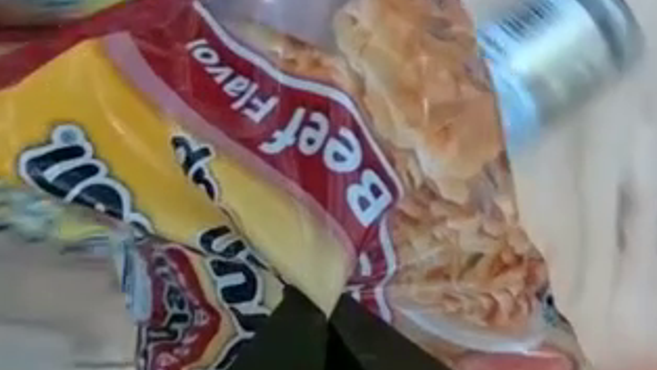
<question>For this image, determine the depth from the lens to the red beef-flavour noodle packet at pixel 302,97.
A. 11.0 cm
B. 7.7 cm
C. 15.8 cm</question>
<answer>A</answer>
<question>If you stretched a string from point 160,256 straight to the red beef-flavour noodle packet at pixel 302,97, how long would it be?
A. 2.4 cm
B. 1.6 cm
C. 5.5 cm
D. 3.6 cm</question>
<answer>D</answer>
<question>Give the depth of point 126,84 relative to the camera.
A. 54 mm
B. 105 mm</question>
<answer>B</answer>
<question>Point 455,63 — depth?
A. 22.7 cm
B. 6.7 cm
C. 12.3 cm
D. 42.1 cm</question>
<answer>C</answer>
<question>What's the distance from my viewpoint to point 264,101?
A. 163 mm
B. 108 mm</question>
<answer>B</answer>
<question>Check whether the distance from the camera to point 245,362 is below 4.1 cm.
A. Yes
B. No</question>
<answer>B</answer>
